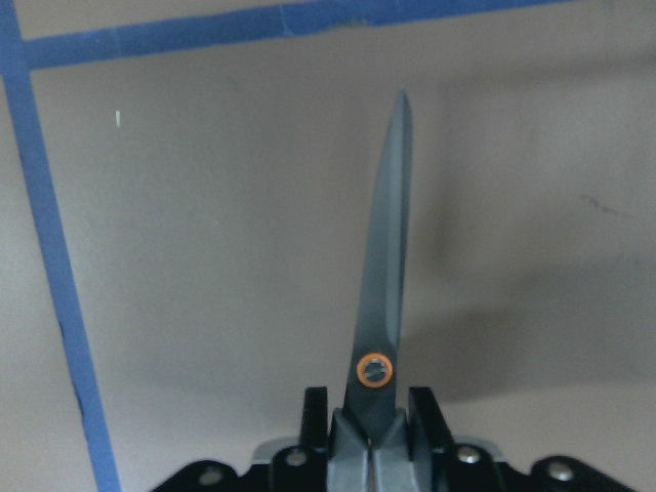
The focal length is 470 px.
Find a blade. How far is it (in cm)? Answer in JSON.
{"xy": [370, 407], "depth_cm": 14.0}
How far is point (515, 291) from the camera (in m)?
0.163
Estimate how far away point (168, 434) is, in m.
0.183
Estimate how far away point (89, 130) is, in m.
0.162
